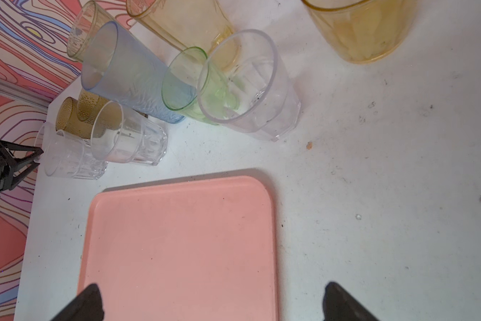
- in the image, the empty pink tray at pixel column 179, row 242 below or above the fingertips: above
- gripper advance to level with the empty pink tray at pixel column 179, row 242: 18.2 cm
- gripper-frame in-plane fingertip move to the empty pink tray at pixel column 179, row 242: 3.5 cm to the left, 15.4 cm down
